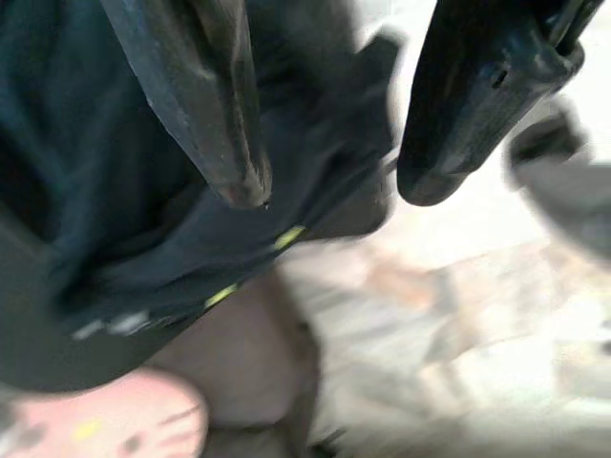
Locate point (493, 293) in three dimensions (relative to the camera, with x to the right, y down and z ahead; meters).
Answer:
(0.492, 0.163, 1.006)

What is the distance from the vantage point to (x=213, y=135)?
6.7 centimetres

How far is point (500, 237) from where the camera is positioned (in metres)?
0.920

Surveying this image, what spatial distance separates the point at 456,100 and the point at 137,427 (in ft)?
2.853

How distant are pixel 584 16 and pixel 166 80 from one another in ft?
0.207

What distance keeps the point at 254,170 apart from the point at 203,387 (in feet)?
2.825

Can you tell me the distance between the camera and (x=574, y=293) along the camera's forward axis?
3.140 ft

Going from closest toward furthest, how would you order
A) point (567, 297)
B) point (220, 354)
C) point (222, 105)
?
point (222, 105)
point (220, 354)
point (567, 297)

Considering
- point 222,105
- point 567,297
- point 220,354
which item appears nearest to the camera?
point 222,105

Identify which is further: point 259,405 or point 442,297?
point 442,297

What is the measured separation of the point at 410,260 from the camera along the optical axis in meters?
1.007

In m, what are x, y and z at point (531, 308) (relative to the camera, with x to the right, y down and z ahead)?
(0.594, 0.205, 1.006)

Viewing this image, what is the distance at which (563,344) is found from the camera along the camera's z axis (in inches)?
41.15

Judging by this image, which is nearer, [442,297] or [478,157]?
[478,157]

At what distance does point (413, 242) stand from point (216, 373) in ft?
1.856

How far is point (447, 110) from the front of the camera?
0.068 meters

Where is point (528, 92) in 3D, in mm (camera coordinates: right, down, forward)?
(35, -22, 60)

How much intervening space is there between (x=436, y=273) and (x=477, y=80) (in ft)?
3.312

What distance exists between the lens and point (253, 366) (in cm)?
85.2

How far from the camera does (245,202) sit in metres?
0.092

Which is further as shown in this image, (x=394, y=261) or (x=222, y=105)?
(x=394, y=261)

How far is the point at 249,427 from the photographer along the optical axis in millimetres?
891

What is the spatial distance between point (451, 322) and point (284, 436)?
0.552 meters
